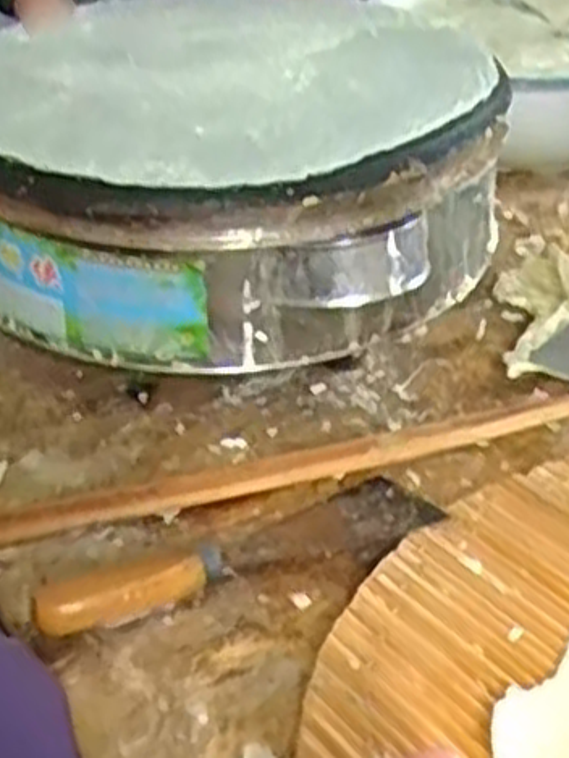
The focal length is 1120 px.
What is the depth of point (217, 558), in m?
0.53
